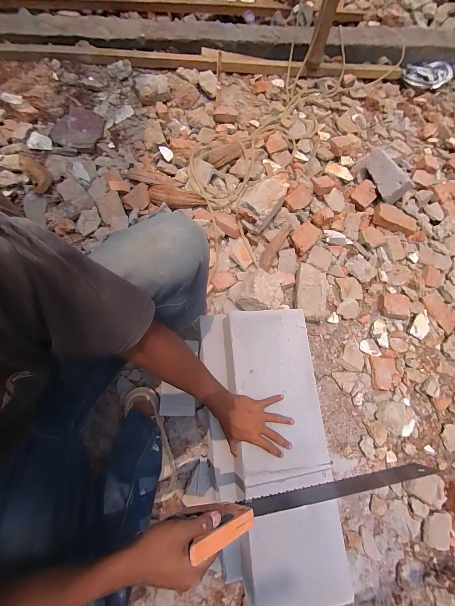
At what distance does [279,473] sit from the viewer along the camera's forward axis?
21.84 inches

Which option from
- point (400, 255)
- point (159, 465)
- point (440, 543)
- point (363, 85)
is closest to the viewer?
point (159, 465)

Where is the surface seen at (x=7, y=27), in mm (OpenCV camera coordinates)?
(-905, -1132, 1087)

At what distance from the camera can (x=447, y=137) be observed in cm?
126.1

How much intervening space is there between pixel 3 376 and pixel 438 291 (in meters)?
1.239

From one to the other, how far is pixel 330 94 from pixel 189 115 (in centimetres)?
68.3

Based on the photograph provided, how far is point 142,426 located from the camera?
0.636m

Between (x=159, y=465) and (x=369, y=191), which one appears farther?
(x=369, y=191)

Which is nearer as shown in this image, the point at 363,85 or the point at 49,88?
the point at 49,88

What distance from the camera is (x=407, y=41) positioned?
138.3 centimetres

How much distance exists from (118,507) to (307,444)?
393 mm

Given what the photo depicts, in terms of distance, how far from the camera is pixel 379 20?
147.2cm

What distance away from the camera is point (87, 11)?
3.959ft

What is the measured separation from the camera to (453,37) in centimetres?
139.5

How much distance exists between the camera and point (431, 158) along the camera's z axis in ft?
3.916

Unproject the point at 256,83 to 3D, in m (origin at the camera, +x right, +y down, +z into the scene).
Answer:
(0.135, -1.023, 1.232)

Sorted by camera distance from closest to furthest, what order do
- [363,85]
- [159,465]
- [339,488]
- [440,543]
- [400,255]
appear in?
[339,488]
[159,465]
[440,543]
[400,255]
[363,85]

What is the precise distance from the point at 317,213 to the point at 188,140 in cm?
60.0

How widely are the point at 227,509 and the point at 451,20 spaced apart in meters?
2.488

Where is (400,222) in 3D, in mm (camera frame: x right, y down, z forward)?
(684, -318, 1046)

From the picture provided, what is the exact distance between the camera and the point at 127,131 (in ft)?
3.441

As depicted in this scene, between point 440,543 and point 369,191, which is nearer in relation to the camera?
point 440,543

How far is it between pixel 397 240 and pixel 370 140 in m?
0.513
